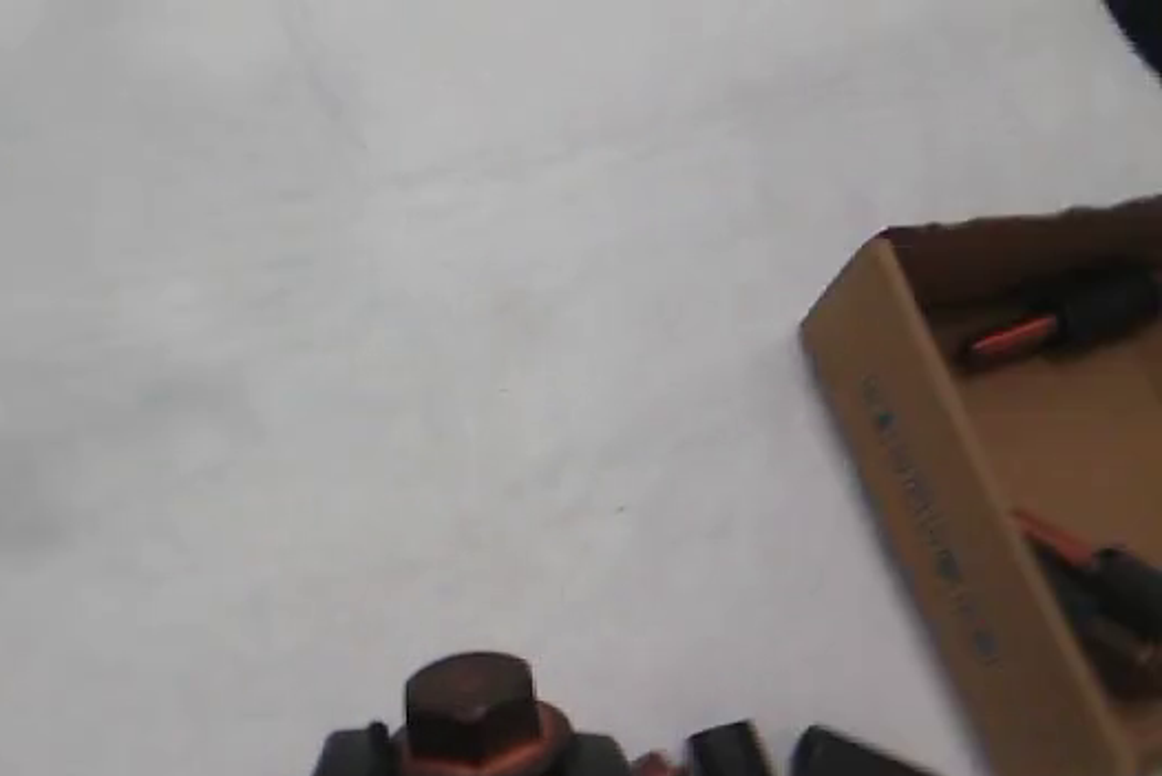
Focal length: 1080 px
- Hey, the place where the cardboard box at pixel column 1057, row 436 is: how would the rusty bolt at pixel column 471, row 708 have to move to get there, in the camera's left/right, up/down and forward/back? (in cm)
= right by 17.7, up by 3.7, forward by 21.9
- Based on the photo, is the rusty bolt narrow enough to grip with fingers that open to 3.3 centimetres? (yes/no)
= Yes.
